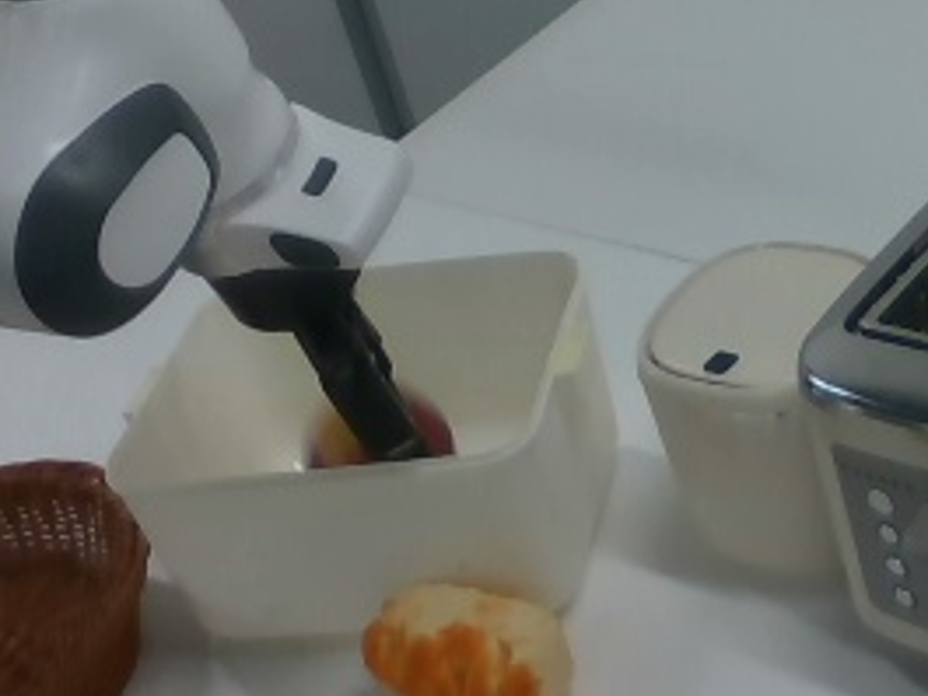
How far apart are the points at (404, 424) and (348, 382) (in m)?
0.043
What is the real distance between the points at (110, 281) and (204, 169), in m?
0.068
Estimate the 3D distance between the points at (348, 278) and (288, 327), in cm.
3.8
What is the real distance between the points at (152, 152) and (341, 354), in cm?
19.3
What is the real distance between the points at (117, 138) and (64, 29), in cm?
5.0
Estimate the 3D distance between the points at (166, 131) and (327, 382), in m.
0.189
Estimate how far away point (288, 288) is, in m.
1.029
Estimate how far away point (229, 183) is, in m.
0.968
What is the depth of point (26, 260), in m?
0.864
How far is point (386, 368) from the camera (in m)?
1.086
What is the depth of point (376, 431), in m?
1.075
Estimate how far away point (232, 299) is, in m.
1.036
